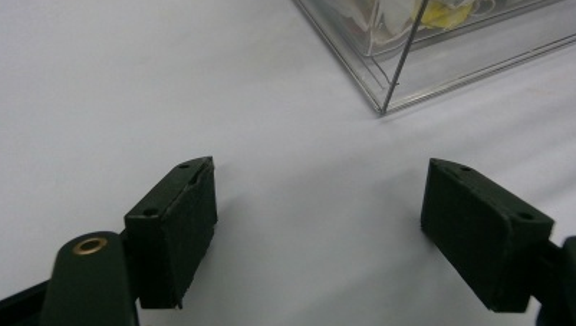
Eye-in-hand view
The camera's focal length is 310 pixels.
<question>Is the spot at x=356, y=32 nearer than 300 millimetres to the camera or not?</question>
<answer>Yes</answer>
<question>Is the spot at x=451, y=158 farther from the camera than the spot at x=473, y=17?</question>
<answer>No</answer>
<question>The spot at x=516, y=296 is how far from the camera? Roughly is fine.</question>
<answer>Its depth is about 64 millimetres.</answer>
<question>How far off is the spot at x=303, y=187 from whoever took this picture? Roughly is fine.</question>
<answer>112 millimetres or so.</answer>
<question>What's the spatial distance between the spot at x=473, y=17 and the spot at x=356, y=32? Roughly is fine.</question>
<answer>I get 56 millimetres.</answer>
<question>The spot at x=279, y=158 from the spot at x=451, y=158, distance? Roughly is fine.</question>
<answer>The distance is about 65 millimetres.</answer>
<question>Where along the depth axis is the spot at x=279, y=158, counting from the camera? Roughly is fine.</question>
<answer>The depth is 118 millimetres.</answer>
